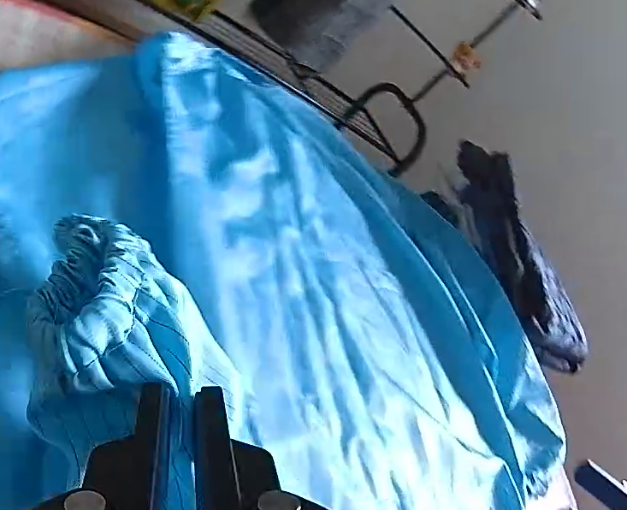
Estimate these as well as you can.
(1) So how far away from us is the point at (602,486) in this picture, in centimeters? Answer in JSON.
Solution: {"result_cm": 33.4}
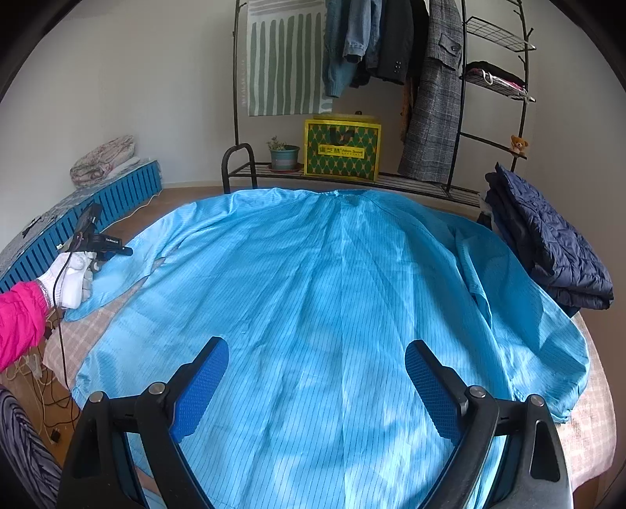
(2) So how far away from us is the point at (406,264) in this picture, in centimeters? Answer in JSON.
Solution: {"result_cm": 39.9}
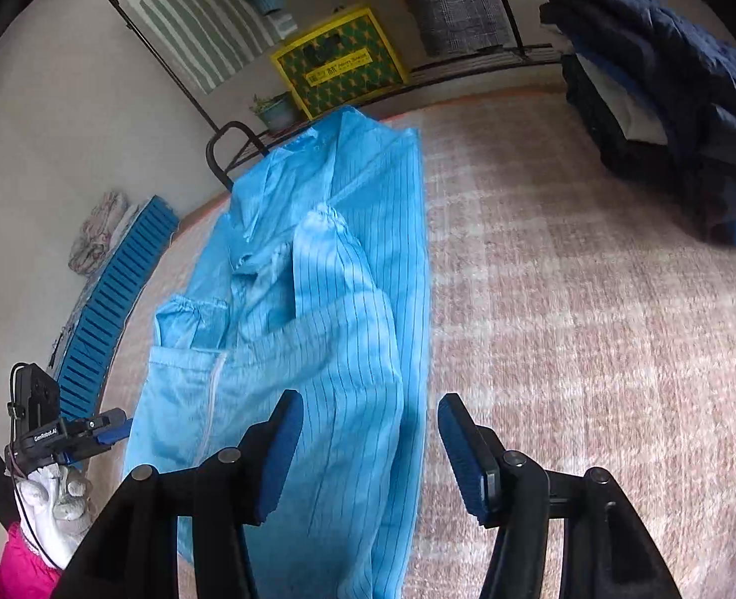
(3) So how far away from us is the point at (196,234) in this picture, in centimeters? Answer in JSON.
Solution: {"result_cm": 55.8}
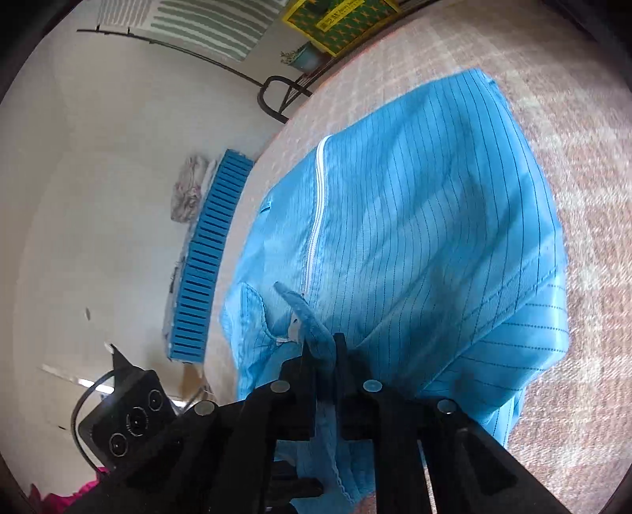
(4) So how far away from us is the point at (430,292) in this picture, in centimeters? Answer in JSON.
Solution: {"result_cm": 10.4}
